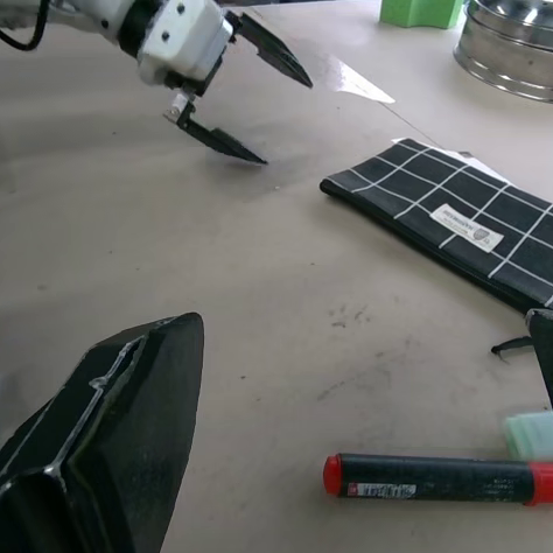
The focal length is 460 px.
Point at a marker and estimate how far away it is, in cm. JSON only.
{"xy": [454, 478], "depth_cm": 19.7}
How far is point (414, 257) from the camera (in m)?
0.311
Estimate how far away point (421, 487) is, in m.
0.196
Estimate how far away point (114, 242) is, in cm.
29.7
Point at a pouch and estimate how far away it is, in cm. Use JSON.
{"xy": [483, 229], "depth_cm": 33.3}
